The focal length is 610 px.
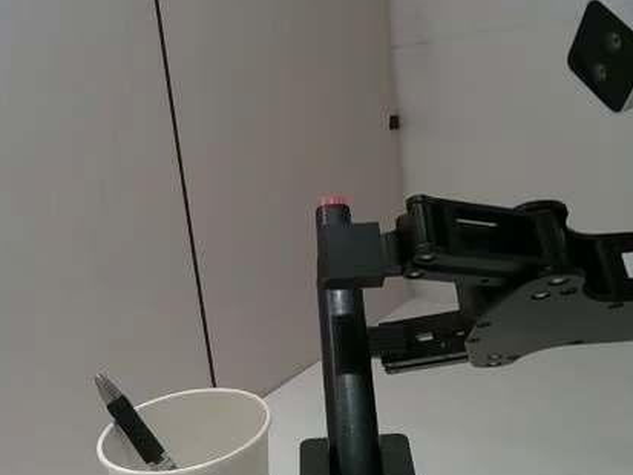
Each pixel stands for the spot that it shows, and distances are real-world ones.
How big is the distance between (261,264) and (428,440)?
0.232 meters

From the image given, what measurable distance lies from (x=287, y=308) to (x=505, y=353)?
1.397 ft

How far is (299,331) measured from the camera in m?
0.659

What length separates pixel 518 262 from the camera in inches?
6.72

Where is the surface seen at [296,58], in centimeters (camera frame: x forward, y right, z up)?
(64.6, -2.1, 18.9)

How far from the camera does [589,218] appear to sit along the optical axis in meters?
0.715

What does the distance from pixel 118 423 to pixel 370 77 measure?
577mm

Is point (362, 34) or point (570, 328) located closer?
point (570, 328)

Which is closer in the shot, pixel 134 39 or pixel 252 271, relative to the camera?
pixel 134 39

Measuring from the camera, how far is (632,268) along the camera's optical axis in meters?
0.196

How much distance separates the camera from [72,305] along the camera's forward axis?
427 millimetres

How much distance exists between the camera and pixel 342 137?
72.4cm

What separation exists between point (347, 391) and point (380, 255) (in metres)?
0.040

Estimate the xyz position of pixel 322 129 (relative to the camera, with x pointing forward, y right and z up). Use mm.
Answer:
(689, 7, 122)

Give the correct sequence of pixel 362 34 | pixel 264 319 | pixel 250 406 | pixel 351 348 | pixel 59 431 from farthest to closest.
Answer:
pixel 362 34 > pixel 264 319 > pixel 59 431 > pixel 250 406 > pixel 351 348

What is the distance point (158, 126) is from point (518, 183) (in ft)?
1.530

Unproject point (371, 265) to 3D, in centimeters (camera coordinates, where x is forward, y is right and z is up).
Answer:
(17.4, 1.6, -0.8)

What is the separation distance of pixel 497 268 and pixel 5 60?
0.348m

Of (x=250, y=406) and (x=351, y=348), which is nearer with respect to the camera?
(x=351, y=348)

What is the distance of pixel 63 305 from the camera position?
0.421 meters

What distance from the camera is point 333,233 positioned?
0.177 metres

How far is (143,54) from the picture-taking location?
18.79 inches

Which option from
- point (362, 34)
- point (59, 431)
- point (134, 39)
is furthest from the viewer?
point (362, 34)
